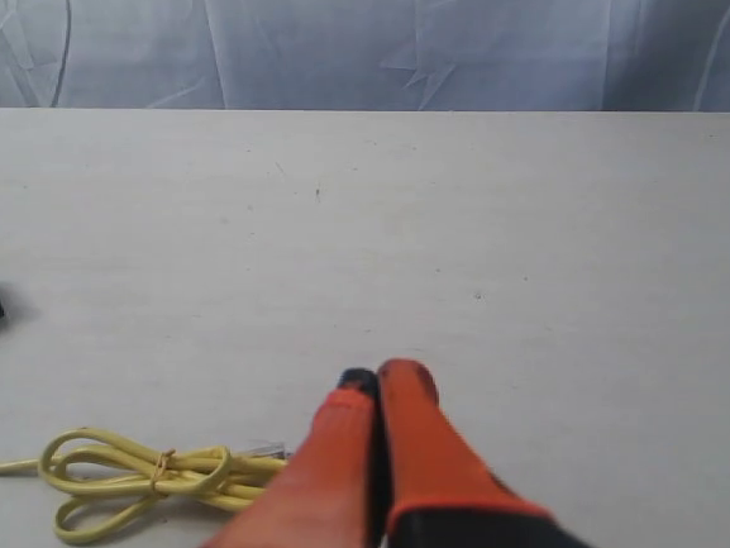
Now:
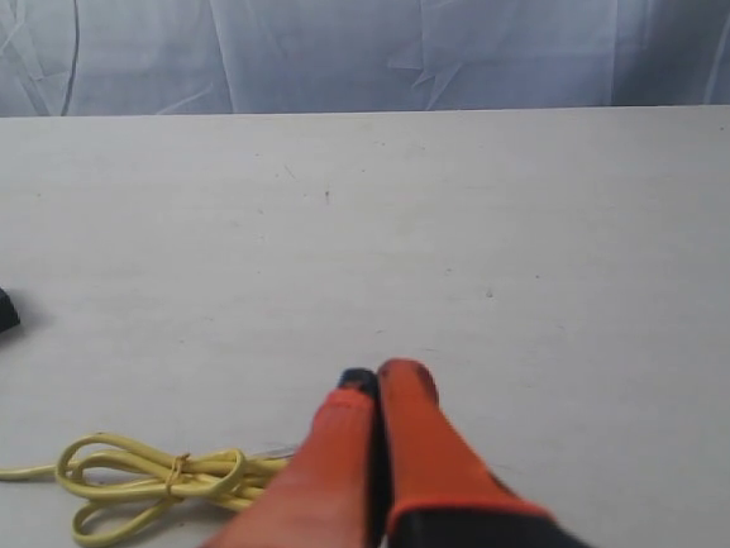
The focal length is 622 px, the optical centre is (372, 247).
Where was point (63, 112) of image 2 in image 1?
[53, 102]
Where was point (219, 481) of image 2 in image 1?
[204, 478]
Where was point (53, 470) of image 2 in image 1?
[36, 464]
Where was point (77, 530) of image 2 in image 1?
[59, 526]
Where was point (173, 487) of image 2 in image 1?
[158, 484]
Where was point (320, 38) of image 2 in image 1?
[314, 36]
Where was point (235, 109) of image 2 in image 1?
[227, 104]
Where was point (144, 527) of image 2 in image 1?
[128, 523]
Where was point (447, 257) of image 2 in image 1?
[437, 258]
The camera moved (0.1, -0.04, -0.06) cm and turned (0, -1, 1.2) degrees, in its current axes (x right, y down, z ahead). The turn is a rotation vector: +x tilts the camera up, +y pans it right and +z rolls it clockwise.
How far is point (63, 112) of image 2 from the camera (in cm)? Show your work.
In image 1: (53, 102)
Lens distortion: small
With the camera's turn undone = (53, 102) rotated by (0, 1, -1.2) degrees = (64, 110)
Parallax in y = 110 - 112 = -2 px, too small to triangulate
Depth by eye ≈ 83.7 cm
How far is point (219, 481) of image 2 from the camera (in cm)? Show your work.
In image 1: (204, 478)
Lens distortion: small
With the camera's turn undone = (204, 478) rotated by (0, 1, -1.2) degrees = (220, 480)
Parallax in x = 220 - 219 = 1 px, too small to triangulate
Depth by eye ≈ 27.5 cm
